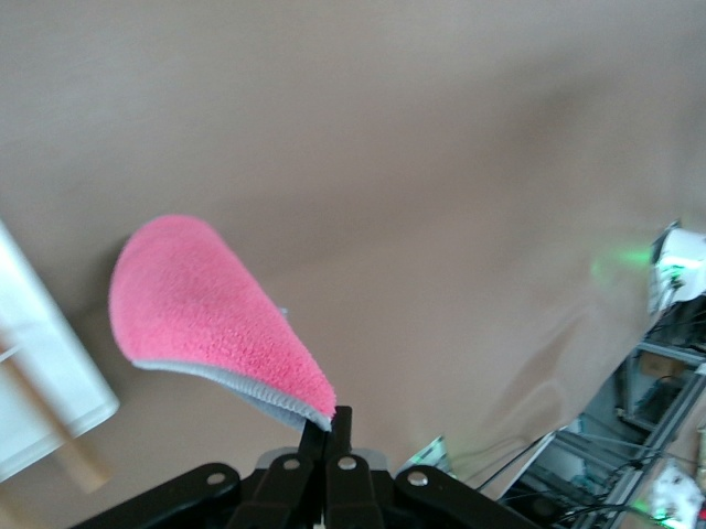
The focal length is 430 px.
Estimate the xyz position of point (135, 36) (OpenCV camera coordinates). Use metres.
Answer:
(-0.191, -0.200, 0.365)

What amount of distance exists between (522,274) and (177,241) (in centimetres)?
67.3

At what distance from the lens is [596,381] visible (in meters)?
1.064

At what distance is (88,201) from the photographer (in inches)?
14.40

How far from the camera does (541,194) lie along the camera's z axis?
0.774 meters

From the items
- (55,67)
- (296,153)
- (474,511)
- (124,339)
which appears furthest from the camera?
(296,153)

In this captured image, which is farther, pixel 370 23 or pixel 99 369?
pixel 370 23

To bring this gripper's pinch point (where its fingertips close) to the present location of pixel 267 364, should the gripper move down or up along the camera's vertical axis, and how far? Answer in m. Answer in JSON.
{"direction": "up", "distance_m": 0.028}

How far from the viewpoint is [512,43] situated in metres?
0.657

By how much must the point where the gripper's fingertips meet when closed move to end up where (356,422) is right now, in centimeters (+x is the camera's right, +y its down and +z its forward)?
(1.1, 15.4, 43.6)

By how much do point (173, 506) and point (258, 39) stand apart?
441 millimetres

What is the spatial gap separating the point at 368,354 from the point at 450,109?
0.363 meters

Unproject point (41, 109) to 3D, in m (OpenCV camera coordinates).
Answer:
(-0.250, -0.127, 0.337)

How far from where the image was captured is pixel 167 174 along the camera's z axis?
0.399 metres

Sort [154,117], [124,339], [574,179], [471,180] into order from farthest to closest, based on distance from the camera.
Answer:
1. [574,179]
2. [471,180]
3. [154,117]
4. [124,339]

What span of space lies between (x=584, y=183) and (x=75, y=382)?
35.46 inches

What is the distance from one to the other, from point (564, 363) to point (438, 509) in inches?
37.97

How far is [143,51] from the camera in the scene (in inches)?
14.59

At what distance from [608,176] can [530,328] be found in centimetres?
38.8

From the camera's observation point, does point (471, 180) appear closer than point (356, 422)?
No

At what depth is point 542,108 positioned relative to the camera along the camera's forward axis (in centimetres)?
73.0

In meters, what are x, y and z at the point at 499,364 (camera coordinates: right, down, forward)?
(0.264, 0.176, 0.788)

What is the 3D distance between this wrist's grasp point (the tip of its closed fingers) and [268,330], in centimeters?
4.6

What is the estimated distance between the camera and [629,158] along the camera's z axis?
959 mm

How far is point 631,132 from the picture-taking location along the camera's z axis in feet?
3.100

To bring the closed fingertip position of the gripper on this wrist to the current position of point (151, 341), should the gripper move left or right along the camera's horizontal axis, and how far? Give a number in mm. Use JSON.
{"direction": "left", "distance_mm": 80}
